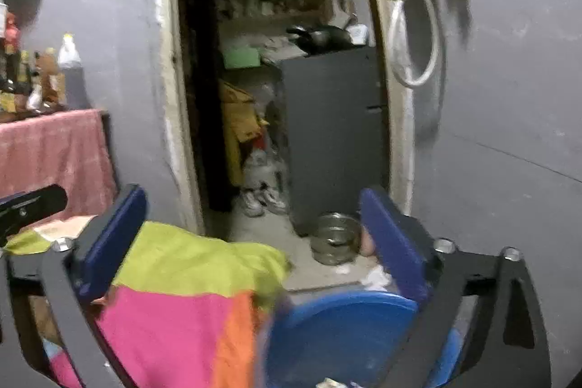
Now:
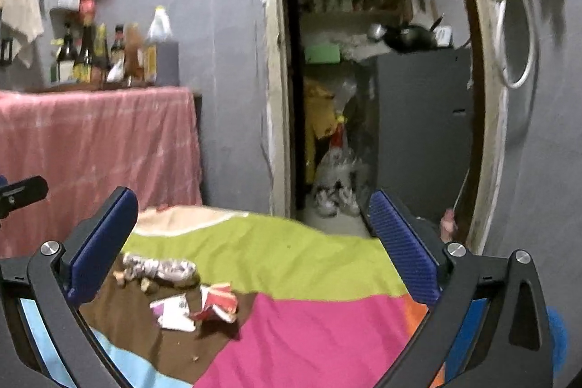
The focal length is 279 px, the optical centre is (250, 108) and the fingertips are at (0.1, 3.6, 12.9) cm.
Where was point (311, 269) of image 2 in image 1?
[170, 267]
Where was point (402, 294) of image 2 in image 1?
[233, 295]
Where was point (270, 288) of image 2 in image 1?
[133, 282]
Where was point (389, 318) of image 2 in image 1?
[213, 314]
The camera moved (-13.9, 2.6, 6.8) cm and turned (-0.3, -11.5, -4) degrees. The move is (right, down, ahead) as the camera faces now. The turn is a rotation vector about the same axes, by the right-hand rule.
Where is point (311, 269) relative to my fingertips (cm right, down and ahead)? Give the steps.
Same point in image 1: (170, 267)
Lens distortion: too large to triangulate
Estimated depth ≈ 30.2 cm
Right of the camera ≈ 7.7 cm
Down from the camera ≈ 20.2 cm
Offset = (right, down, depth) - fingertips = (7.7, 20.2, 30.2) - (0.1, 3.6, 12.9) = (7.6, 16.6, 17.3) cm
Between the fingers? no
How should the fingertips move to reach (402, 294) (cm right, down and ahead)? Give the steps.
Same point in image 1: (233, 295)
Lens distortion: too large to triangulate
Estimated depth ≈ 21.0 cm
Right of the camera ≈ 15.9 cm
Down from the camera ≈ 19.5 cm
Offset = (right, down, depth) - fingertips = (15.9, 19.5, 21.0) - (0.1, 3.6, 12.9) = (15.8, 15.9, 8.1) cm
Between the fingers? no
